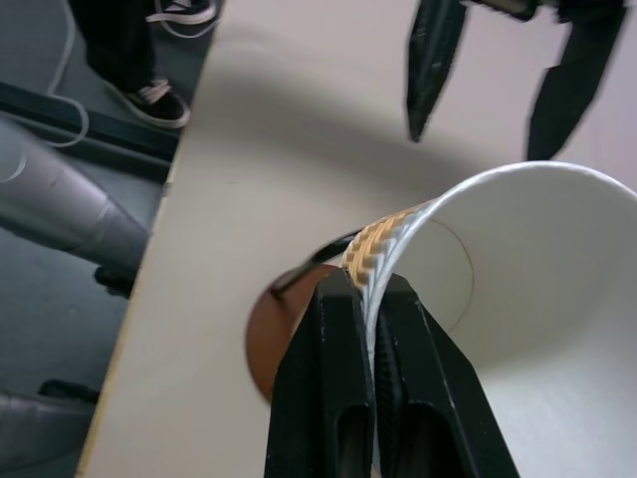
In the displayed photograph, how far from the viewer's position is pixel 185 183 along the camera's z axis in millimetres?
271

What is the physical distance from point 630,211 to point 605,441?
67 millimetres

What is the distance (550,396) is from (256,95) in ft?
0.905

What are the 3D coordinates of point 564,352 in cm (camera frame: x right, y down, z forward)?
(7.3, 3.3, 11.3)

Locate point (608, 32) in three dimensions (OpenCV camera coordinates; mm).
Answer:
(120, -84, 158)

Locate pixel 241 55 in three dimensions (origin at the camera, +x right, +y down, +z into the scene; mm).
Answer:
(-58, -148, 313)

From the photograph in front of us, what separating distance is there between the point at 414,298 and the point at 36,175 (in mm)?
430

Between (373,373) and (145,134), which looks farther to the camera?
(145,134)

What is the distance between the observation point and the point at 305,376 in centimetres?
6.3

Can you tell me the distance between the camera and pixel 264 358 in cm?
24.5

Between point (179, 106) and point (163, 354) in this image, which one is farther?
point (179, 106)

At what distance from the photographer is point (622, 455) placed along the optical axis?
0.335 feet

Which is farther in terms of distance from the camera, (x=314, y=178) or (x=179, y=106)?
(x=179, y=106)

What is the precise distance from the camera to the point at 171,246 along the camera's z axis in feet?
0.843

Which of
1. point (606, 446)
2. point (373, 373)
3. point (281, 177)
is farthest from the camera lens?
point (281, 177)

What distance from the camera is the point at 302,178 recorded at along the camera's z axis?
29.5cm

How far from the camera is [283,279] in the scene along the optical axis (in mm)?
262

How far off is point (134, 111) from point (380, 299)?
1.162 meters

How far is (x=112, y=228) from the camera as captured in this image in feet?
1.540

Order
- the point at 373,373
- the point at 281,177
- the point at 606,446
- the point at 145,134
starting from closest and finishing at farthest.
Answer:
the point at 373,373 → the point at 606,446 → the point at 281,177 → the point at 145,134

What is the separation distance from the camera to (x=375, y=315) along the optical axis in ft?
0.229

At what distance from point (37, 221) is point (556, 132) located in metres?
0.454

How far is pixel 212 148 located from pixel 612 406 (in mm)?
261
